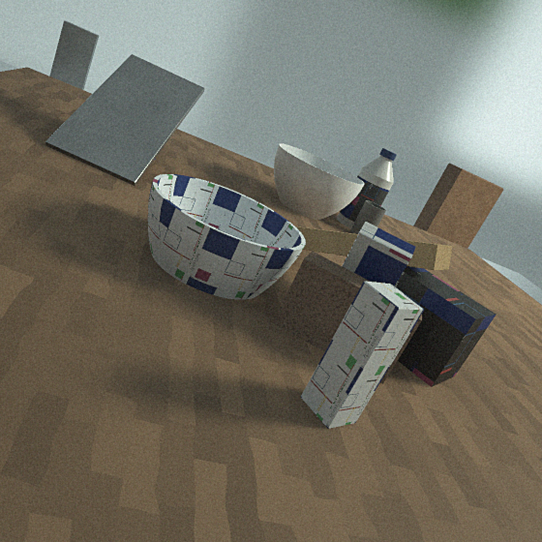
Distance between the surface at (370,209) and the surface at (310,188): 13.2 centimeters
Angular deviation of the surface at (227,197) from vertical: 7°
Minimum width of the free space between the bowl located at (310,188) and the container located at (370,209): 2.0 centimeters
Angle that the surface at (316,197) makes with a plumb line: 25°
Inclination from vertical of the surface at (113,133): 57°
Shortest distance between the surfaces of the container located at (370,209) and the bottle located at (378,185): 0.9 centimeters
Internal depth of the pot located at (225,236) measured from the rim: 6.2 centimeters
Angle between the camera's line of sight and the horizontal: 20°
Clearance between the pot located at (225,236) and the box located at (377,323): 11.4 centimeters
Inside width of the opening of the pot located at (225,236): 15.2 centimeters
